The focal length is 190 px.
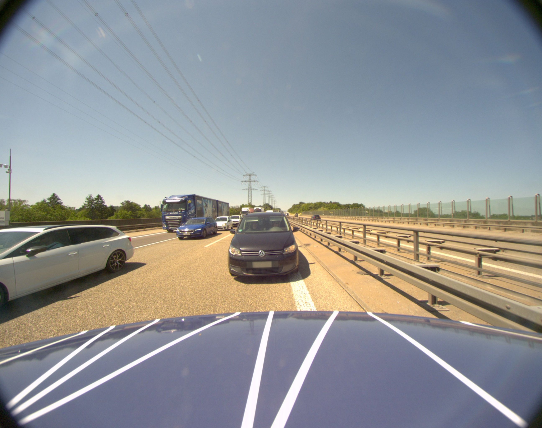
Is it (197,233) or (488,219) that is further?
(488,219)

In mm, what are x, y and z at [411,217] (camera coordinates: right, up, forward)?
(24080, -312, 32811)

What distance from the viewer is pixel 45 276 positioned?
3.73 meters

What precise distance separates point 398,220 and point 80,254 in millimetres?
40717

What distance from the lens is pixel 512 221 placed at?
19.0 metres

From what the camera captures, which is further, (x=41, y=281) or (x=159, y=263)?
(x=159, y=263)

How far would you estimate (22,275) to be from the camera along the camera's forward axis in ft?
11.2

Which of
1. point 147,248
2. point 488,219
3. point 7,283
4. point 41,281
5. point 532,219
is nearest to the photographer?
point 7,283

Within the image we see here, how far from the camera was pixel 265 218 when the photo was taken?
6105 millimetres

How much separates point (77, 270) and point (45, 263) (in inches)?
25.3

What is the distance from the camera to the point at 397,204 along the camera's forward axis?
3715cm

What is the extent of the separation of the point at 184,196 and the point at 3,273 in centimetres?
1679

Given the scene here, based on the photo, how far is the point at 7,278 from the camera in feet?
10.5

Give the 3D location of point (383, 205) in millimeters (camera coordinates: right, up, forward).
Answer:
(24213, 2232, 41247)

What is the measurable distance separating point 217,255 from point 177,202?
41.4ft

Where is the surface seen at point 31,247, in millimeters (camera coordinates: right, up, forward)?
(-4717, -613, 3727)

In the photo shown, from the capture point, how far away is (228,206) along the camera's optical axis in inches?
1402

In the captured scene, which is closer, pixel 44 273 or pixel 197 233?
pixel 44 273

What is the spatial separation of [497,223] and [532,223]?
267cm

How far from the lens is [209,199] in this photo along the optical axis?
82.3 ft

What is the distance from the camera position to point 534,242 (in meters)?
12.5

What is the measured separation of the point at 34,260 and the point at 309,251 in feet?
24.7

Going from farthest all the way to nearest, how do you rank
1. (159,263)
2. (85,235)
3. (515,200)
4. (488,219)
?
(488,219) > (515,200) > (159,263) > (85,235)
